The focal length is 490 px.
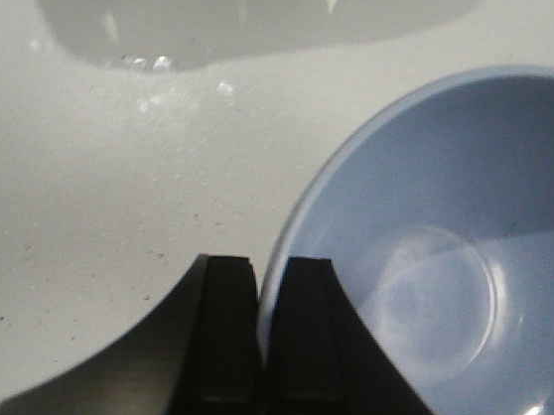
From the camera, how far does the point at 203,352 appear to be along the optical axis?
0.082 meters

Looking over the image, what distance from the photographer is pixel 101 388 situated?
0.224 feet

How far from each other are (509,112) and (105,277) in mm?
211

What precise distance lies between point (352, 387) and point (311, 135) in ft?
0.713

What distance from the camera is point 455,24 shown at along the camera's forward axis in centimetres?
29.9

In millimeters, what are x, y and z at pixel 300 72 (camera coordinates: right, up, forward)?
(14, 80, 287)

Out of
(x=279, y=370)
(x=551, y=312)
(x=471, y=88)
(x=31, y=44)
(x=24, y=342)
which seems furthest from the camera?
(x=31, y=44)

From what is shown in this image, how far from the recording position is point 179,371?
0.073 metres

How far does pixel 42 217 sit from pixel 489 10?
0.292 metres

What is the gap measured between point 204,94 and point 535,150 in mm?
184

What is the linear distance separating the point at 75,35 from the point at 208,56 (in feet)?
0.258

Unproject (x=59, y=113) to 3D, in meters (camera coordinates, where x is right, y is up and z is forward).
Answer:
(-0.124, 0.053, 0.273)

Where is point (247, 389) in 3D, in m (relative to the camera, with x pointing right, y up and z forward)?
(-0.004, -0.027, 0.075)

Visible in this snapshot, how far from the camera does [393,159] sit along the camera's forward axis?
147 millimetres

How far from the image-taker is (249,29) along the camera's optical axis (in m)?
0.288

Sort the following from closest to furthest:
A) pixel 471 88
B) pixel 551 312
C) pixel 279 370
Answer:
pixel 279 370 < pixel 471 88 < pixel 551 312

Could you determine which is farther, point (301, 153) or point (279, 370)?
point (301, 153)

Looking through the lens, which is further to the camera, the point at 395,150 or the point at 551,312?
the point at 551,312

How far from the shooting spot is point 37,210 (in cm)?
26.5

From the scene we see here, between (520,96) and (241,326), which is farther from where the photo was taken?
(520,96)

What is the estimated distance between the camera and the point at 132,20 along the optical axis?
28.4 centimetres

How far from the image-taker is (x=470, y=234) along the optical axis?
0.169m

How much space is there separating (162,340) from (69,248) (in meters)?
0.206
